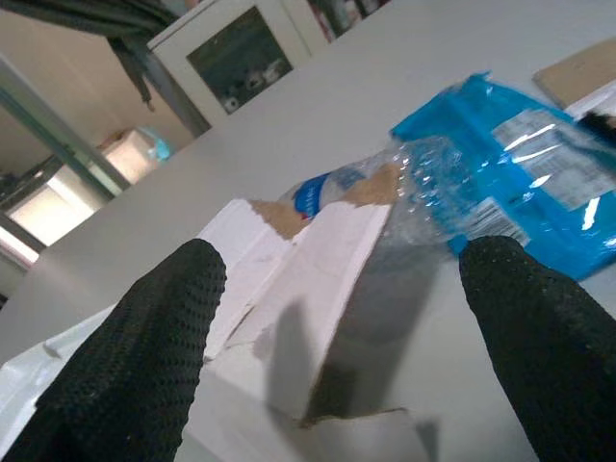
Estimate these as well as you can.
> Need to know the nearer one: pixel (418,120) or pixel (507,159). Answer in a sentence.
Pixel (507,159) is nearer the lens.
